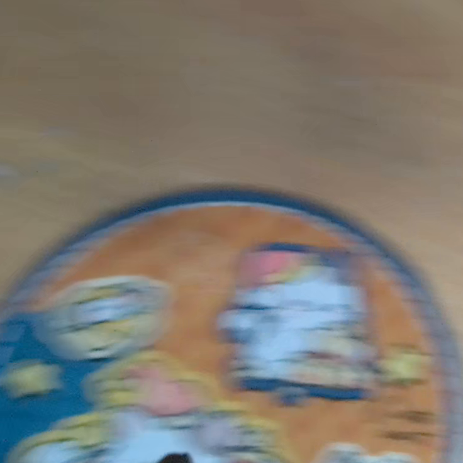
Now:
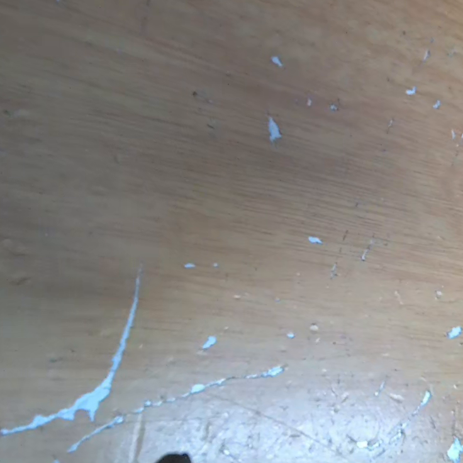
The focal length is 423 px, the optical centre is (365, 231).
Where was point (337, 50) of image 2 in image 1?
[450, 349]
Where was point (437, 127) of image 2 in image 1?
out of view
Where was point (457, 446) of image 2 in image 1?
out of view
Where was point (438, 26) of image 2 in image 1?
out of view
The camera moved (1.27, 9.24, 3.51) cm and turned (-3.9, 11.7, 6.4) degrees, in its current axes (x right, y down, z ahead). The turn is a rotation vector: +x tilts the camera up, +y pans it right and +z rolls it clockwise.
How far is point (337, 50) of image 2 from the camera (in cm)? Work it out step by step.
Same point in image 1: (450, 349)
Lens distortion: small, but non-square pixels can throw off triangulation
Depth by eye: about 15.0 cm
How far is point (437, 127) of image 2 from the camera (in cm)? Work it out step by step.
Same point in image 1: out of view, so can't triangulate
Depth by eye: about 17.0 cm
